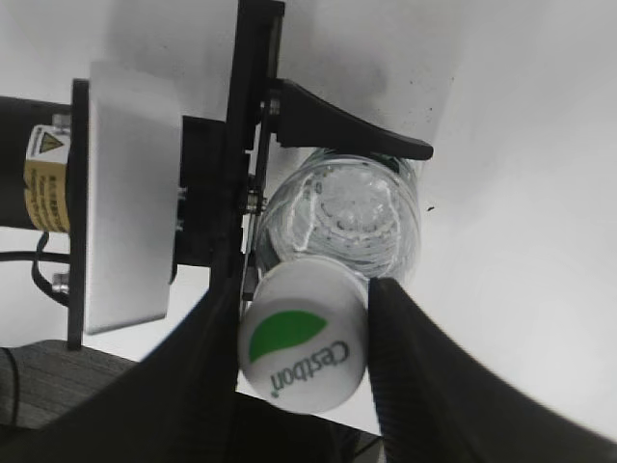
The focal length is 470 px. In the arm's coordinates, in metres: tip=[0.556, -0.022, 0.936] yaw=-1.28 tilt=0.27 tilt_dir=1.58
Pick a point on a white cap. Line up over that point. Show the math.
White cap: at (304, 349)
Spot straight below the gripper: (306, 313)
Offset right in the image ≈ 0.003 m
Offset up in the image ≈ -0.001 m
Image right, in the arm's axes = (cos(yaw), sin(yaw)) = (cos(-1.28), sin(-1.28)) = (0.287, -0.958)
Image up, in the arm's axes = (-sin(yaw), cos(yaw)) = (0.958, 0.287)
Move = offset right * image right + offset up * image up = 0.003 * (0.287, -0.958) + (-0.001) * (0.958, 0.287) = (0.000, -0.003) m
Goal = tip + move = (0.556, -0.022) + (0.000, -0.003) = (0.556, -0.025) m
Distance to move = sqrt(0.000^2 + (-0.003)^2) = 0.003 m
Lined up before moving (within 0.02 m)? 0.003 < 0.02, so yes
